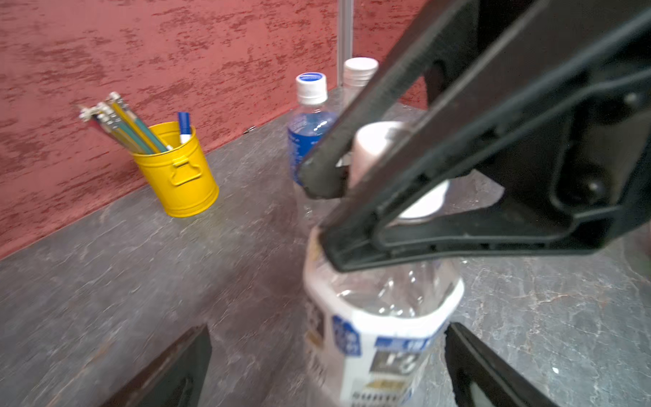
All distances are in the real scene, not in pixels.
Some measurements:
how far apart the point at 143,305 and the point at 252,391
Reply in plain English.
Answer:
Approximately 17.6 centimetres.
Estimate the camera's range to the point at 256,227. Reply in plain English.
Answer:
It's roughly 38.6 centimetres from the lens.
Find the depth of the point at 204,84. Reply in plain English.
Answer:
Roughly 50.9 centimetres from the viewpoint.
does the white-labelled bottle at 382,344 exceed 5.2 centimetres in distance from the camera
Answer:
Yes.
From the camera's point of view, which is nearer: the point at 248,115 or the yellow pencil cup at 176,171? Reply in plain English.
Answer:
The yellow pencil cup at 176,171 is closest.
How far is the white-labelled bottle at 382,344 to the point at 256,227? Reply in plain English.
Answer:
33.2 centimetres or so.
